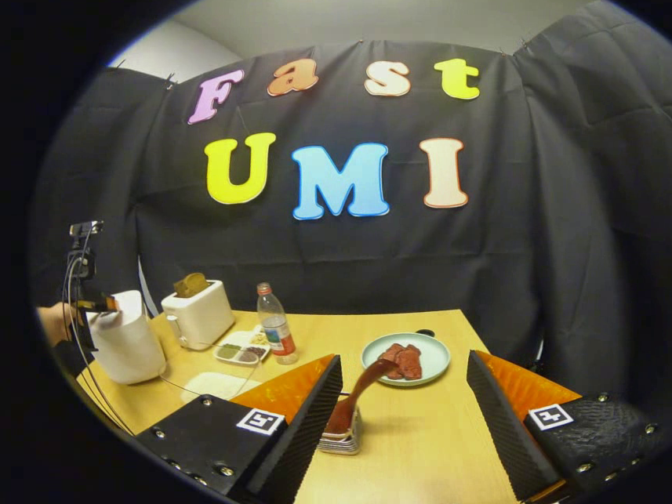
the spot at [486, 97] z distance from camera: 72 centimetres
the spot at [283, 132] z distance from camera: 90 centimetres
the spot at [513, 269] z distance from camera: 75 centimetres
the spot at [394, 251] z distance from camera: 88 centimetres
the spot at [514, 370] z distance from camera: 9 centimetres
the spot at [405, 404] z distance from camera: 38 centimetres
